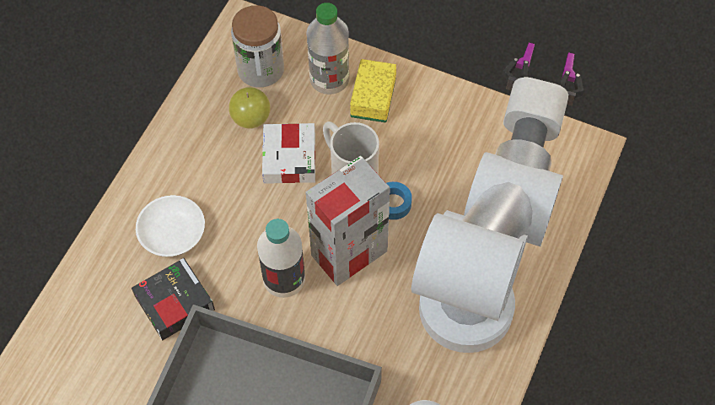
Distance (point (160, 71), the box at (348, 219)): 1.5 m
deeper of the box at (348, 219) and the jar at (257, 46): the jar
depth to the bottle at (281, 259): 1.5 m
depth of point (160, 71): 2.8 m
point (187, 264) or point (638, 207) in front: point (187, 264)
point (549, 51) depth estimate: 2.8 m
point (149, 217) camera range: 1.6 m
distance camera to point (24, 10): 2.9 m
